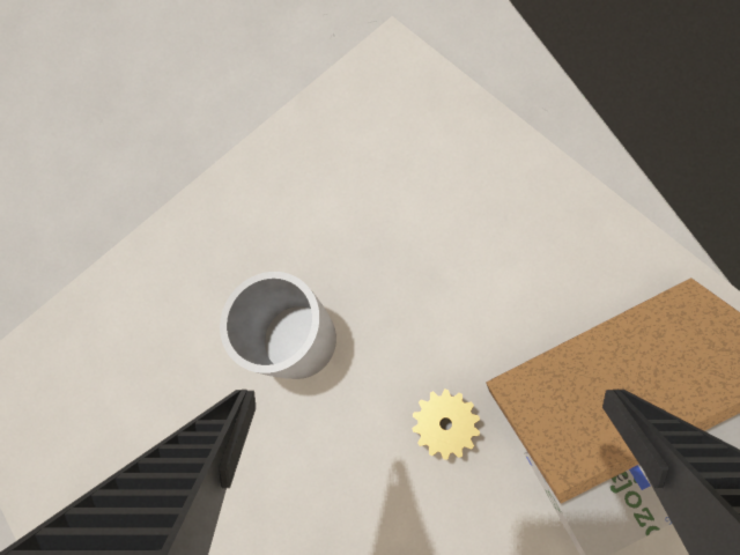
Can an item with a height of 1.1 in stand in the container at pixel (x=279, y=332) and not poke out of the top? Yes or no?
Yes
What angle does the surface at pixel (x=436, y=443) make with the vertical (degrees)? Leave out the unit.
90
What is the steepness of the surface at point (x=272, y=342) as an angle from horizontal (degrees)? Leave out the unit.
0
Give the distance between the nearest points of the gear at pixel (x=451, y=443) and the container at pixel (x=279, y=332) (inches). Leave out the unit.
2.3
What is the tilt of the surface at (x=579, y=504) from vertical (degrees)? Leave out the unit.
90
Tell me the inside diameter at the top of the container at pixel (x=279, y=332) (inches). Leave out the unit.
1.8
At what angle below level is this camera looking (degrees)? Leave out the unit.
70
